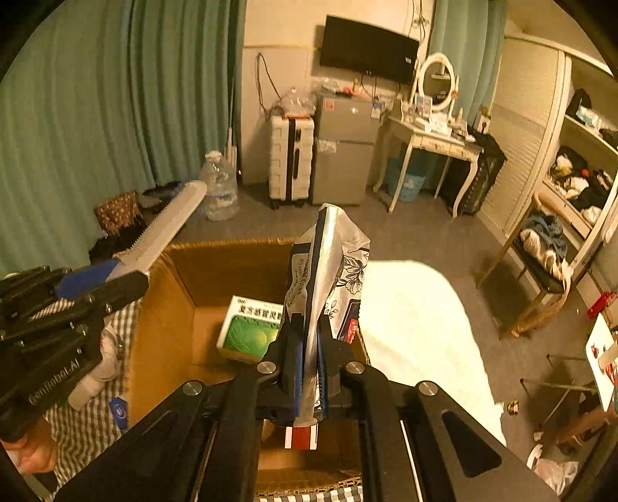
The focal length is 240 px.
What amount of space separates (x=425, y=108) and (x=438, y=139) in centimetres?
33.9

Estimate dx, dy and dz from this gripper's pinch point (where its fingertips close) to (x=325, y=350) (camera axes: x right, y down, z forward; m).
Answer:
(0.006, 0.000, -0.037)

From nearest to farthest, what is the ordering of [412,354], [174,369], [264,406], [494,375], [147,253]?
[264,406], [147,253], [174,369], [412,354], [494,375]

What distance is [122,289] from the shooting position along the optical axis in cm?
10.9

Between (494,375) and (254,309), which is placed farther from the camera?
(494,375)

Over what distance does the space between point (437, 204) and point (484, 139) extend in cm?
78.9

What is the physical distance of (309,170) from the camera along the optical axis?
58.27 inches

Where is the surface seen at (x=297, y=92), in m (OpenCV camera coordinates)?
(-0.072, -1.108, 1.303)

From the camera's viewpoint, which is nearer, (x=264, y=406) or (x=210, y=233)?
(x=264, y=406)

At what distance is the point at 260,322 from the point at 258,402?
0.225 m

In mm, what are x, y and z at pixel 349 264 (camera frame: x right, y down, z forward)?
(24, 3, 135)

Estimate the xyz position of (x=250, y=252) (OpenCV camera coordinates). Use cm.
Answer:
(-7.1, -0.8, 28.8)

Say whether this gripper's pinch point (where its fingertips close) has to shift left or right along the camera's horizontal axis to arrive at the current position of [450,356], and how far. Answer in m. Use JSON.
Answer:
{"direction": "right", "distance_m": 0.254}

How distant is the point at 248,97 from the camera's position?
1401mm

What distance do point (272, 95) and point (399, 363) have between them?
5.804ft

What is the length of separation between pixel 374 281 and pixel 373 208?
1437mm

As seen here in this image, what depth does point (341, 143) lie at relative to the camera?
53.62 inches

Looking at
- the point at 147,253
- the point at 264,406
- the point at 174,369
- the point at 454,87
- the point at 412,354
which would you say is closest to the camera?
the point at 264,406

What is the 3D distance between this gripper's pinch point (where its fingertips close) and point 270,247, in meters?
0.172

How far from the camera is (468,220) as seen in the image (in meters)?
1.840

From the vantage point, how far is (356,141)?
1373 mm

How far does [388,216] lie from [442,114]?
1.016 meters

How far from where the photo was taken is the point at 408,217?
1.740 m

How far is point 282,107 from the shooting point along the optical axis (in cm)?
123.9

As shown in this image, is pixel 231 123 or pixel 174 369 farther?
pixel 231 123

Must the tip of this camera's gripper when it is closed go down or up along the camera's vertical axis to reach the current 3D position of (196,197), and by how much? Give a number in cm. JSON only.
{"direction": "up", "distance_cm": 8.7}

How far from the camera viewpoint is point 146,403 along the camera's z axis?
0.163 m
